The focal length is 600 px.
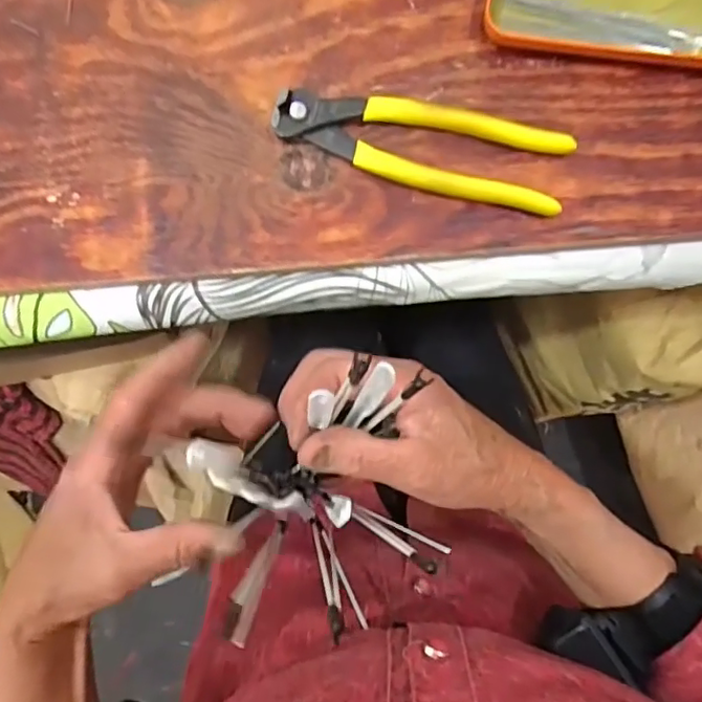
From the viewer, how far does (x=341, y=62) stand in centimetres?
35.4

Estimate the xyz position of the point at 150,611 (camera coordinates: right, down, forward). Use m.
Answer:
(-0.358, 0.465, 1.067)

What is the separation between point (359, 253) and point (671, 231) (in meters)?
0.174

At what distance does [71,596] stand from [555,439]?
95.5cm

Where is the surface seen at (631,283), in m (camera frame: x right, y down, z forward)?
(0.169, -0.041, 0.360)

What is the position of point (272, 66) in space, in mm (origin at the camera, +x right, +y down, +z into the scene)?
(-47, -170, 357)

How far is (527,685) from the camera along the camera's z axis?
241 mm

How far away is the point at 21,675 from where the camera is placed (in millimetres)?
302

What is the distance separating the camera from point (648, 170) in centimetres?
33.7

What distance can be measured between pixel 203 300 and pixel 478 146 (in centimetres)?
18.6

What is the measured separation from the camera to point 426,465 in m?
0.296

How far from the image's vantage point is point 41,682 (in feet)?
1.012

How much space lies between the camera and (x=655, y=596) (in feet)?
1.047

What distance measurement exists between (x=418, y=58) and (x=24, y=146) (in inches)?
9.58

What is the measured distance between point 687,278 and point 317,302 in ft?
0.733

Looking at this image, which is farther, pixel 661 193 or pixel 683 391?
pixel 683 391

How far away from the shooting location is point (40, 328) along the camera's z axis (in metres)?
0.379

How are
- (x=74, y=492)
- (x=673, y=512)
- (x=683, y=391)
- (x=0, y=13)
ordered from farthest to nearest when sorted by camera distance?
(x=673, y=512)
(x=683, y=391)
(x=0, y=13)
(x=74, y=492)

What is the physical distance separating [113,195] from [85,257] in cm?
4.0

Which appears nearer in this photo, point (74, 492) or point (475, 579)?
point (74, 492)

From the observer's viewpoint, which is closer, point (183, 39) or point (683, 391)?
point (183, 39)

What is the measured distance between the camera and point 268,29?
1.179 ft

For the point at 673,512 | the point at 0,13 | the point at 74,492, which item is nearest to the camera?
the point at 74,492
